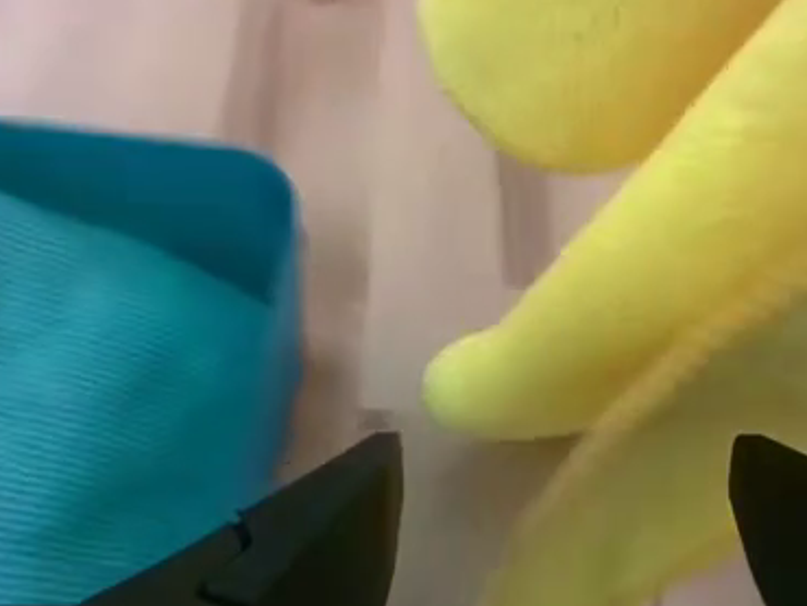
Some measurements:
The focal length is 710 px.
**moving the gripper right: does that increase its distance from the blue bin seen at (197, 199)? Return a boolean.**
True

**Quick check: is the teal towel seen at (31, 356) on the right side of the gripper? Return a boolean.**
False

**If the gripper moves 5.6 inches forward, will its fingertips undershoot the blue bin seen at (197, 199)? Return a boolean.**
False

**In image coordinates, must the teal towel seen at (31, 356) move up or down to reach the blue bin seen at (197, 199)?**
up

